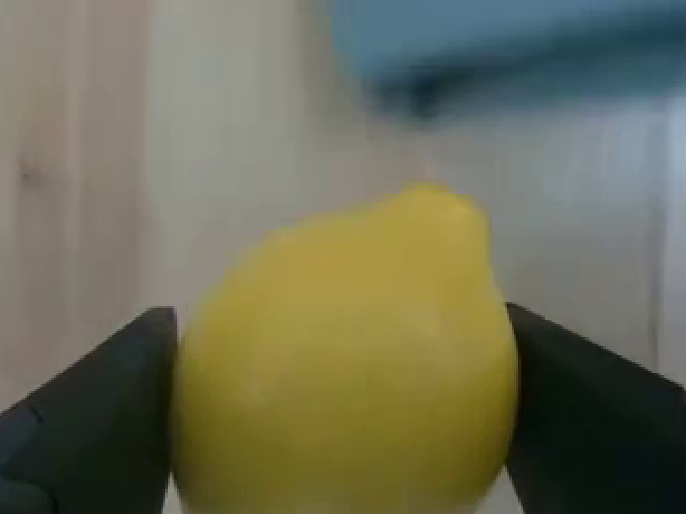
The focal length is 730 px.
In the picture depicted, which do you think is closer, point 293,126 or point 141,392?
point 141,392

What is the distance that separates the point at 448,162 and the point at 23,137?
0.09 meters

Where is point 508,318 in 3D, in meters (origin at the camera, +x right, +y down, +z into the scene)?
(0.021, 0.008, 0.097)

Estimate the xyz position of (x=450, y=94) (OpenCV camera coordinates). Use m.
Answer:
(0.018, -0.028, 0.126)

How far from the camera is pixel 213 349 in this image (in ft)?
0.26

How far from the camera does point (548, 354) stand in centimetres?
9.0

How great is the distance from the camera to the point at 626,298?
129mm

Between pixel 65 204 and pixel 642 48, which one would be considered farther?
pixel 65 204

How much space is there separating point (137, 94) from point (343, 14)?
52 millimetres

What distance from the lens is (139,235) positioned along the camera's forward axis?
14.0 centimetres

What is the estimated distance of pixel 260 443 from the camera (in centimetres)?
7.8

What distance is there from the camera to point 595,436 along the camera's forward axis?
7.9 centimetres

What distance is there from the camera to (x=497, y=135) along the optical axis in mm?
131

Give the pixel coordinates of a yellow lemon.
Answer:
(343, 387)

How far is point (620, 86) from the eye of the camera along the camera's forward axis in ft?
0.41

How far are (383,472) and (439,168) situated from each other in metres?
0.07

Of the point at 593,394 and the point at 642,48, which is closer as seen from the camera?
the point at 593,394
